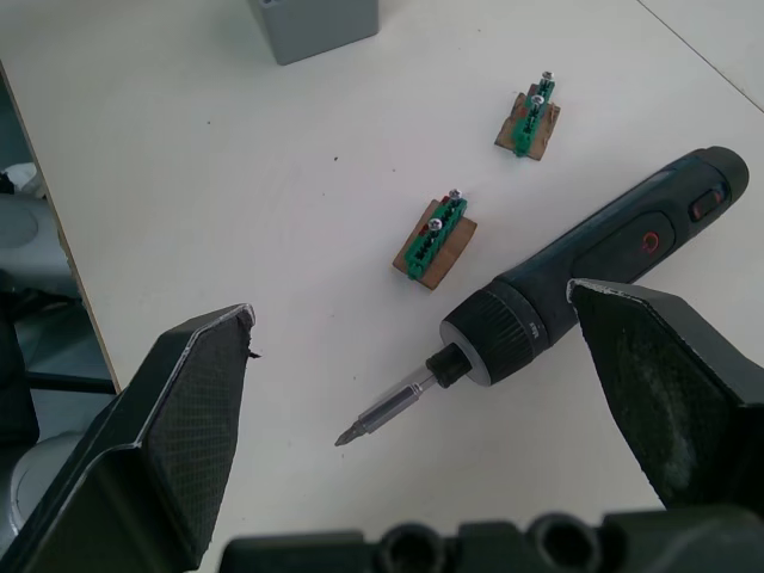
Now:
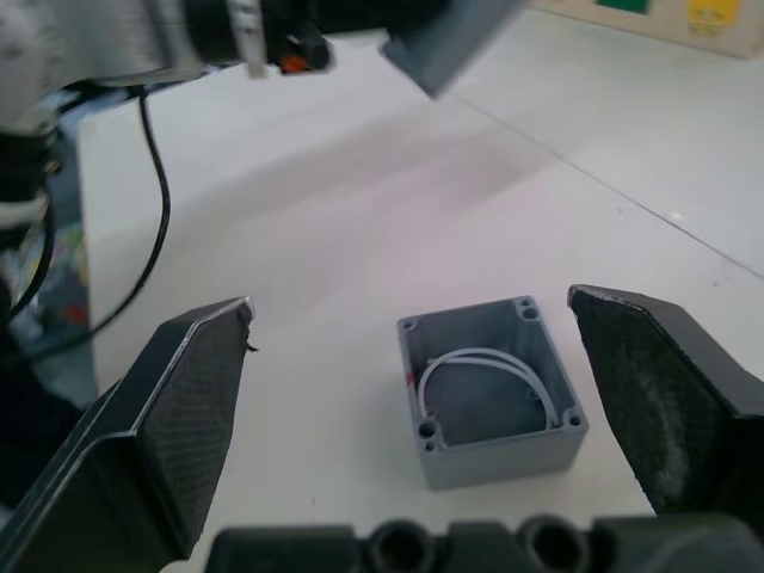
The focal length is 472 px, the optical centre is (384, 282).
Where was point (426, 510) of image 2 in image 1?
[307, 115]
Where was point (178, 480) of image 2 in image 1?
on the gripper
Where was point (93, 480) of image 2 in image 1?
on the gripper
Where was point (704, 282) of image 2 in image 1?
out of view
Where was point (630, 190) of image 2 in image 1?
out of view
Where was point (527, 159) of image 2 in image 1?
out of view
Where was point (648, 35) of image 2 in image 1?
out of view
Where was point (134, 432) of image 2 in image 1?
on the gripper
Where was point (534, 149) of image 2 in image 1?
out of view
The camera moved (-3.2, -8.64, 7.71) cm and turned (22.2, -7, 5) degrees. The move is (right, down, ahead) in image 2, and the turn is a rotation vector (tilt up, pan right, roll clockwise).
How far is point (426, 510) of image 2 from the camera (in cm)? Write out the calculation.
In image 1: (307, 115)
Lens distortion: small
Without the rotation = (307, 115) rotated by (-22.2, 7, -5) degrees = (363, 310)
Parallax in y = 310 - 510 = -200 px
Pixels from centre = 310 - 282 = 28 px
Depth = (focal length · move down - pixels from centre · move ahead) / parallax = (472 · (-8.64) - 28 · 7.71) / (-200) = (-4078.08 - 215.88) / (-200) = -4293.96 / (-200) = 21.5 cm
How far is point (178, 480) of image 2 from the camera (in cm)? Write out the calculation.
In image 1: it moves with the camera, so can't triangulate
Estimated depth ≈ 6.6 cm
